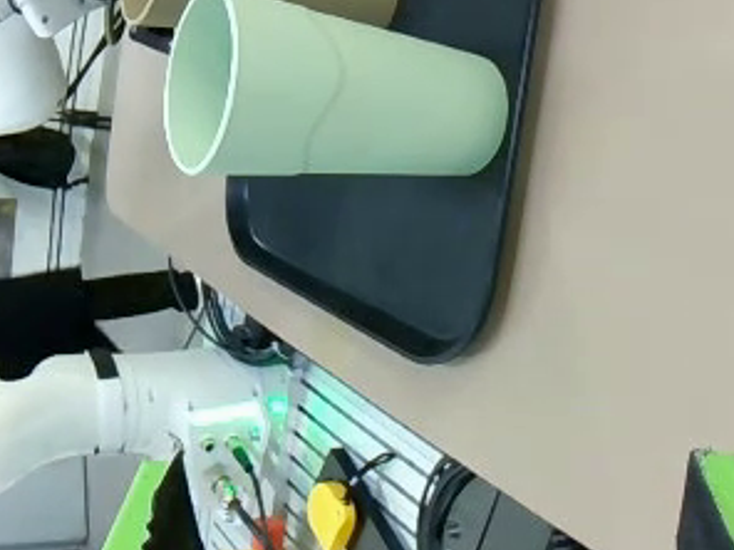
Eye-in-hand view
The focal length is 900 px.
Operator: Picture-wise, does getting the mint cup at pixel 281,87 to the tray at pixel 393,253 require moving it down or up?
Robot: down
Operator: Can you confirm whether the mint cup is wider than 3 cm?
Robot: yes
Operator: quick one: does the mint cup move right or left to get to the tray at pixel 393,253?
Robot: right
